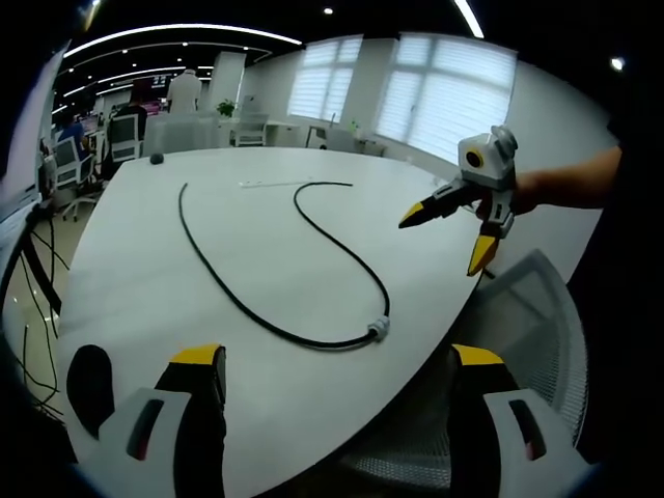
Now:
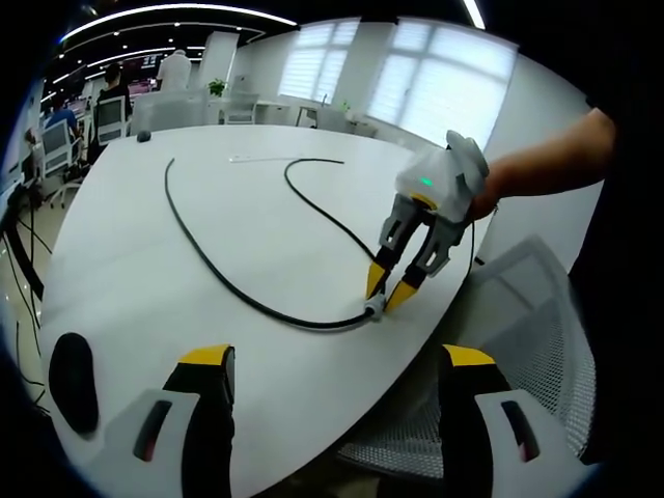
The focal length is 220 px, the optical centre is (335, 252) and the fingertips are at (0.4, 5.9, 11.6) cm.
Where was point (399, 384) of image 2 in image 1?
[402, 398]
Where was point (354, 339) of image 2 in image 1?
[358, 358]
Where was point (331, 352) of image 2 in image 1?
[336, 369]
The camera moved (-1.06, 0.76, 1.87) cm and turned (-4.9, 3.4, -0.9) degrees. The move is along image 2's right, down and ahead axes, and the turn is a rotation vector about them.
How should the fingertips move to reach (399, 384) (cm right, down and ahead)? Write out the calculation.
Match in image 1: (402, 398)
Lens distortion: too large to triangulate
Depth by eye: about 21.6 cm
Right of the camera: about 7.6 cm
Down from the camera: about 15.5 cm
Offset = (right, down, depth) - fingertips = (7.6, 15.5, 21.6) - (0.4, 5.9, 11.6) = (7.2, 9.6, 10.0) cm
If I closed now, would that point be between the fingertips? no
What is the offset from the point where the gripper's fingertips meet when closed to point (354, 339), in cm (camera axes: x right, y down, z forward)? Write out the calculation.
Match in image 1: (358, 358)
Lens distortion: small
Corrected for the turn = (358, 358) rotated by (4.9, -3.4, 0.9) degrees = (343, 336)
Disparity in x = 343 - 354 = -11 px
Pixels from centre = 343 - 335 = 8 px
Depth = (focal length * move right - pixels from centre * move ahead) / disparity = (220 * (-1.06) - 8 * 1.87) / (-11) = (-233.2 - 14.96) / (-11) = -248.16 / (-11) = 22.6 cm
Right of the camera: about 2.1 cm
Down from the camera: about 9.5 cm
Offset = (right, down, depth) - fingertips = (2.1, 9.5, 22.6) - (0.4, 5.9, 11.6) = (1.7, 3.6, 11.0) cm
If I closed now, would that point be between the fingertips? no
